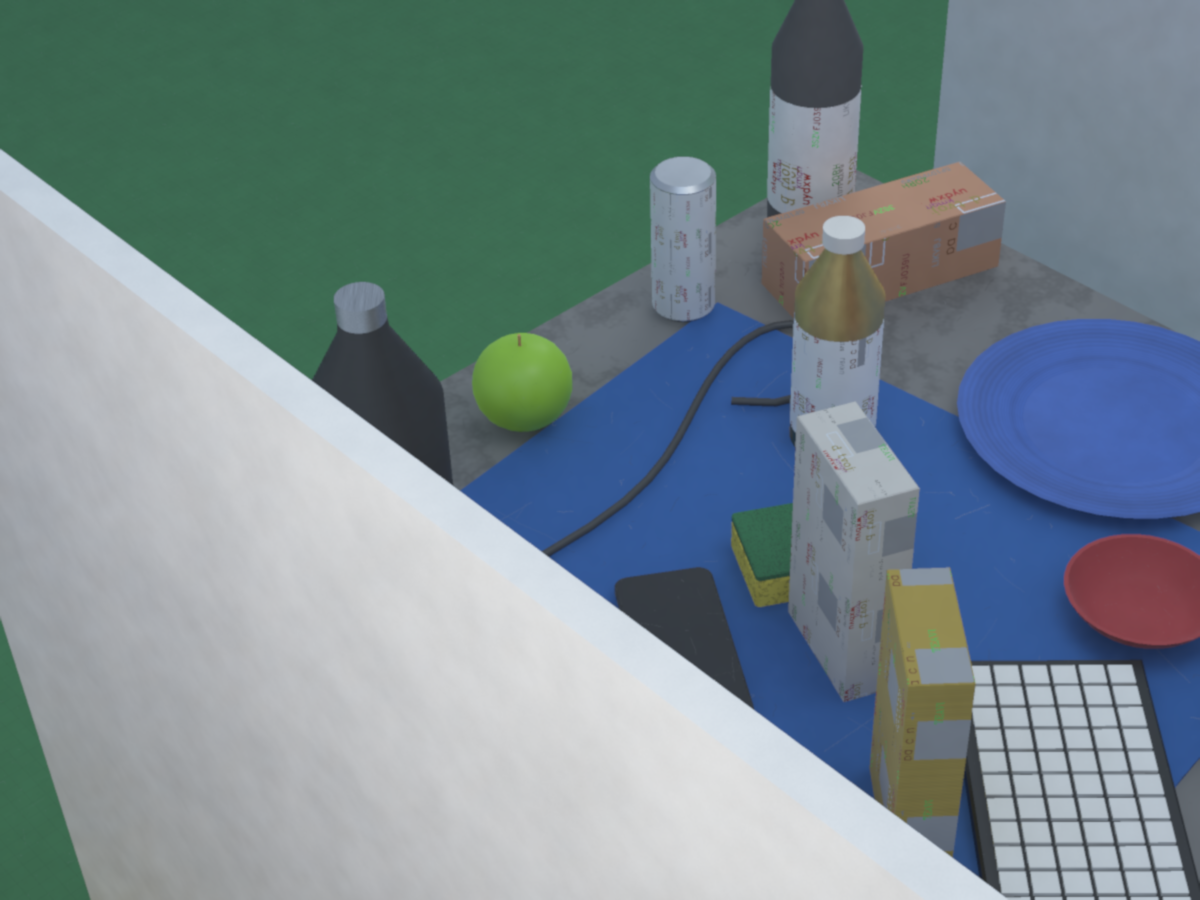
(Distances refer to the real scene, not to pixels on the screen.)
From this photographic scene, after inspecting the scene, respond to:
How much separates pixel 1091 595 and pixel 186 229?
213.4cm

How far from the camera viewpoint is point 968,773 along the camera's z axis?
1.268m

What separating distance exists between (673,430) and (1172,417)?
38.9 cm

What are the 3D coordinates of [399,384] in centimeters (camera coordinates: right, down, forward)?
(-12.1, -3.9, 119.3)

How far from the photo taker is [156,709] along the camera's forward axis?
1.238m

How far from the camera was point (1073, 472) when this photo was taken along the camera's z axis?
149.9 centimetres

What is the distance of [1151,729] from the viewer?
1.290 m

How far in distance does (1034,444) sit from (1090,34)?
457 millimetres

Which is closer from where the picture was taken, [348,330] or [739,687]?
[348,330]

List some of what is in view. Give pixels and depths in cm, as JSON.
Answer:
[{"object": "bowl", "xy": [1137, 590], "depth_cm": 140.2}]

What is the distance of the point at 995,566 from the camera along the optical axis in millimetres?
1430

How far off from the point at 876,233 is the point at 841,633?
0.457m

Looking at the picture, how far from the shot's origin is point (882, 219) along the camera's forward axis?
165.8 cm

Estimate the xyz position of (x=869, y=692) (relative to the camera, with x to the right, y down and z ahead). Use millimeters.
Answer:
(182, 163, 1337)

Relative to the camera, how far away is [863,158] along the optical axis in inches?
130.52

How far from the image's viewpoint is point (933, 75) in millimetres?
3516

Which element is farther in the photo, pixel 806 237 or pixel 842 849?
pixel 806 237

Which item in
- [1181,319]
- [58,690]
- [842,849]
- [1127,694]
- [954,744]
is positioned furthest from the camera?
[1181,319]
